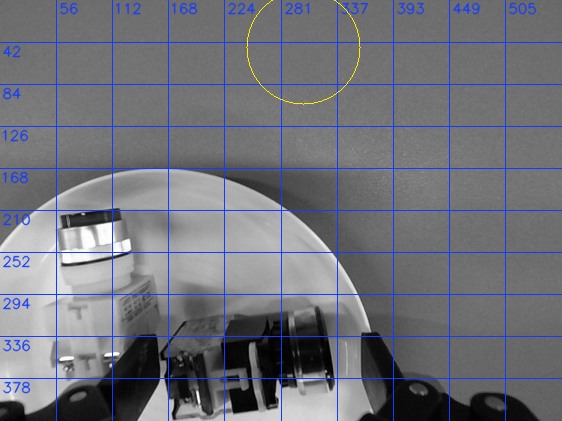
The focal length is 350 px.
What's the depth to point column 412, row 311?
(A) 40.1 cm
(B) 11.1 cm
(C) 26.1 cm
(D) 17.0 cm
(D) 17.0 cm
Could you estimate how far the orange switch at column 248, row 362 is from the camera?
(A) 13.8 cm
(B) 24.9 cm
(A) 13.8 cm
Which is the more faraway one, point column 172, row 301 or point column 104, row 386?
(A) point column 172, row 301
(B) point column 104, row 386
(A) point column 172, row 301
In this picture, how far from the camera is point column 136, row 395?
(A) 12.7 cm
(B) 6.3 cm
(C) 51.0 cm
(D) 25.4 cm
(A) 12.7 cm
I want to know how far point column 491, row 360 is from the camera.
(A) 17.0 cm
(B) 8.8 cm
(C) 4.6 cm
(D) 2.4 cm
(A) 17.0 cm
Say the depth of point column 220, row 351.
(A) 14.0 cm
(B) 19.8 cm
(A) 14.0 cm
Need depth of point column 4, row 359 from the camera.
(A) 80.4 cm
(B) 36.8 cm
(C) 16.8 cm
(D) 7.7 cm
(C) 16.8 cm
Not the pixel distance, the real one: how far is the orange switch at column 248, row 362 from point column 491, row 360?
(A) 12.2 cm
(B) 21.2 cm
(A) 12.2 cm
